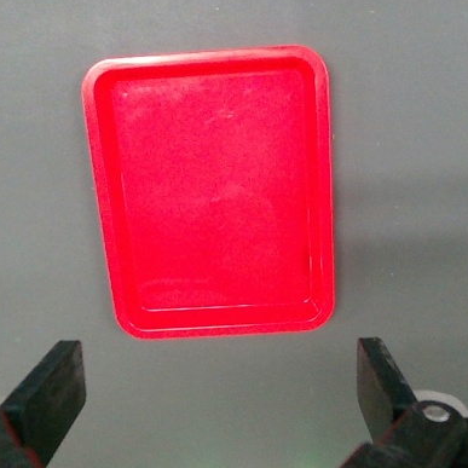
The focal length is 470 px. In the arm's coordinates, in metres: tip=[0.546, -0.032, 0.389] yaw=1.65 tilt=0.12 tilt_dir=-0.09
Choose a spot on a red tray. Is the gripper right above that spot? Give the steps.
Red tray: pixel (212, 188)
Where the gripper would land: (249, 176)
Gap right in the image ≈ -0.045 m
Gap up in the image ≈ -0.013 m
Image right, in the arm's axes = (cos(yaw), sin(yaw)) = (cos(1.65), sin(1.65)) = (-0.079, 0.997)
Image up, in the arm's axes = (-sin(yaw), cos(yaw)) = (-0.997, -0.079)
Move = gap right * image right + gap up * image up = -0.045 * (-0.079, 0.997) + (-0.013) * (-0.997, -0.079) = (0.017, -0.044) m
Target = tip + move = (0.546, -0.032) + (0.017, -0.044) = (0.563, -0.076) m
Length of the move = sqrt(0.017^2 + (-0.044)^2) = 0.047 m
Lined up (within 0.02 m)? 0.047 >= 0.02, so no
